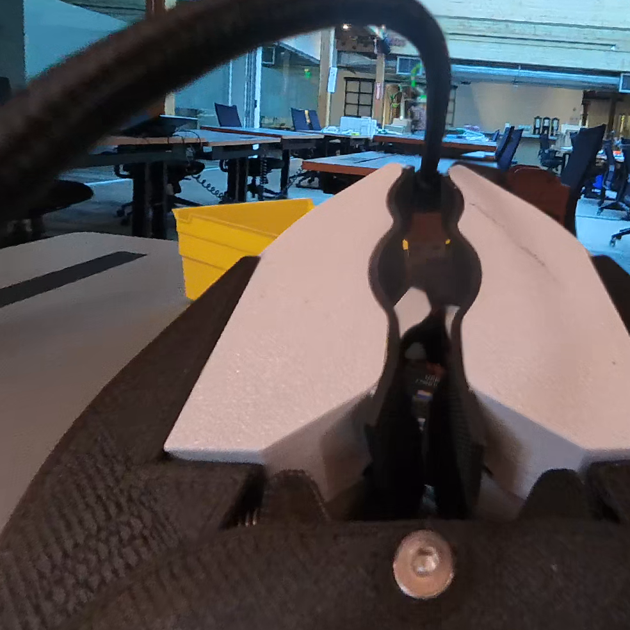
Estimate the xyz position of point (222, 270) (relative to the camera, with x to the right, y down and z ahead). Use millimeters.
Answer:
(-89, -54, 571)

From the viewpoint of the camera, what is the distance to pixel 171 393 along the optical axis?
0.080 m

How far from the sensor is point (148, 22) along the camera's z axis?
4.5 cm

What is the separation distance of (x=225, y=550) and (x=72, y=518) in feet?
0.066

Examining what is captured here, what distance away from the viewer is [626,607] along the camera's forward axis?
0.048 metres

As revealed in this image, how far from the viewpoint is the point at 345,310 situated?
0.086 meters

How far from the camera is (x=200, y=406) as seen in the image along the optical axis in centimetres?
7.7

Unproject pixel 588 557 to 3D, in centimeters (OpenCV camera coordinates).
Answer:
(2.7, 2.3, 5.1)

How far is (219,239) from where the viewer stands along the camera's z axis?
55.7 cm

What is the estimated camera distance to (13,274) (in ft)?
2.362

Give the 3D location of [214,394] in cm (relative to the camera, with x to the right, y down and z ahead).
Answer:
(-1.2, 0.9, 7.8)

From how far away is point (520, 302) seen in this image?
0.080 metres

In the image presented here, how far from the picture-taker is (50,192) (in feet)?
9.594
